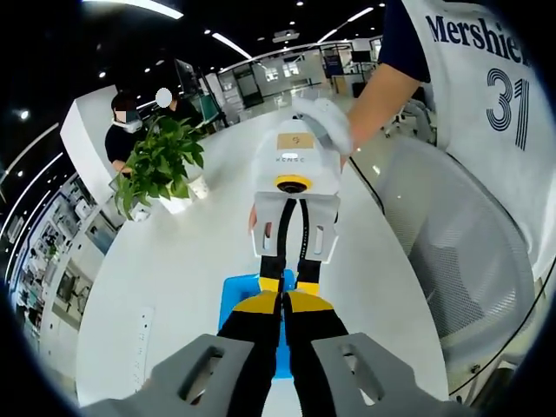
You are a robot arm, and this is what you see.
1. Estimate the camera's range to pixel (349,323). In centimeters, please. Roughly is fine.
approximately 23 centimeters
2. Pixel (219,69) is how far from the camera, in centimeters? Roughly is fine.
approximately 408 centimeters
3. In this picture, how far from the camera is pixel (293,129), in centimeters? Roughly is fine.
approximately 12 centimeters
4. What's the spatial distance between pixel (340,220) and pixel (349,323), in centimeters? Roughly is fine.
approximately 22 centimeters
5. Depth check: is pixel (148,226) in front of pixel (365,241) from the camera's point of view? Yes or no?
no
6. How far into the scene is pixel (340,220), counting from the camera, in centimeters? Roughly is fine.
approximately 39 centimeters
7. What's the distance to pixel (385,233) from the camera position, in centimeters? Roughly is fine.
approximately 32 centimeters
